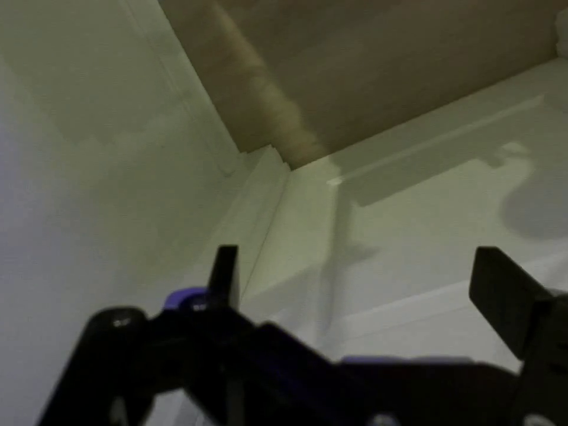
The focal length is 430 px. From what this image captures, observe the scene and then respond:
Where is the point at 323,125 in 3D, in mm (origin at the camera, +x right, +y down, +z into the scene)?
(119, -265, 1324)

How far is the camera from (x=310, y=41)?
1231 mm

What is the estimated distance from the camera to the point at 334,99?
1.287 metres

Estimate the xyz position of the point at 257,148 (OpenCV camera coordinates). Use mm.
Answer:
(-87, -205, 1384)

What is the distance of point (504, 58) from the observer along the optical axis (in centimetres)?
118.8

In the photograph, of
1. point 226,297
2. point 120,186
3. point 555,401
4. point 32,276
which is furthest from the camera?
point 120,186

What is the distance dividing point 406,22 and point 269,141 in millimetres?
509

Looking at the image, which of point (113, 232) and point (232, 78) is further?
point (232, 78)

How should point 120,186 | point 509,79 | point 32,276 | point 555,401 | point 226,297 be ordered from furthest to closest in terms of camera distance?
point 509,79 → point 120,186 → point 32,276 → point 226,297 → point 555,401

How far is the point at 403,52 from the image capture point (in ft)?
3.983

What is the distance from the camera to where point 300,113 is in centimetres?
131.9

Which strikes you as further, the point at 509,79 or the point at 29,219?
the point at 509,79

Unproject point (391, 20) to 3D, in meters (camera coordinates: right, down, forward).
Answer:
(0.289, -0.521, 1.185)

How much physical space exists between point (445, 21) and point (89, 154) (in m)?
0.966

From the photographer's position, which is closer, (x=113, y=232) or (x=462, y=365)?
(x=462, y=365)

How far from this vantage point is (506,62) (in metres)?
1.192

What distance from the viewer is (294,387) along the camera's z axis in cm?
8.0

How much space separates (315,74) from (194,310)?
48.71 inches

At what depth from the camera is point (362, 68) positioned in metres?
1.244

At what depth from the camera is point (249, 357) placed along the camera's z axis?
0.088 meters

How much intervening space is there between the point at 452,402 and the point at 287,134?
129.7 cm

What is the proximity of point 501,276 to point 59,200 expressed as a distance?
2.124 ft

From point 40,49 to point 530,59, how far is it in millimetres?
1172
